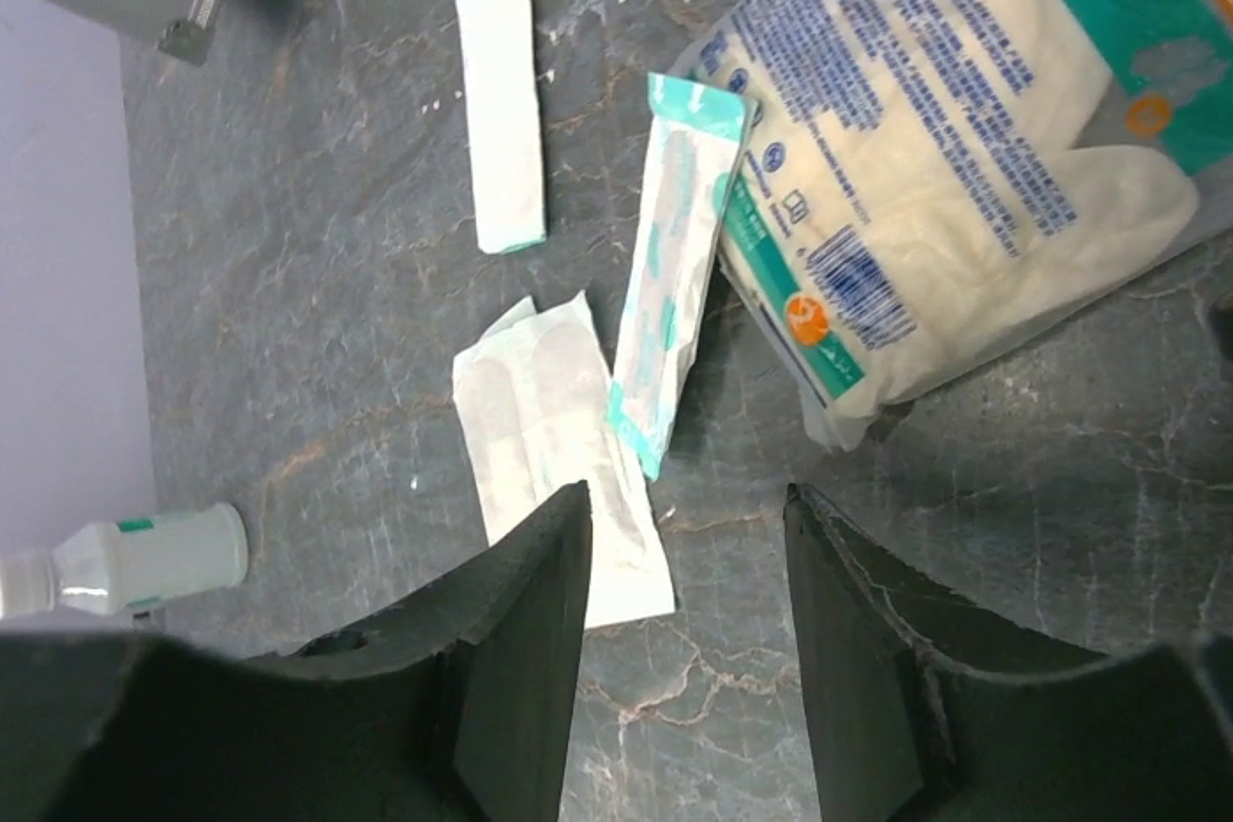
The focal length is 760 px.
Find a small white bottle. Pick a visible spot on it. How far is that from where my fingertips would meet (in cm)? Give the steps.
Where the fingertips would meet: at (686, 497), depth ≈ 15.0 cm
Small white bottle: at (124, 567), depth ≈ 36.5 cm
Ahead = object depth − fingertip depth = 36.5 − 15.0 = 21.5 cm
Right of the fingertips ≈ -27.4 cm
Down from the fingertips ≈ 5.8 cm
Distance = √(ahead² + right² + down²) = √(21.5² + (-27.4)² + 5.8²) = 35.3 cm
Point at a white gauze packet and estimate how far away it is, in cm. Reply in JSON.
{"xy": [701, 117], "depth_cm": 15.3}
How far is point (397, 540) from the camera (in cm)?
29.2
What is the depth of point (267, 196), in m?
0.352
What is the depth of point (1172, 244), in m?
0.111
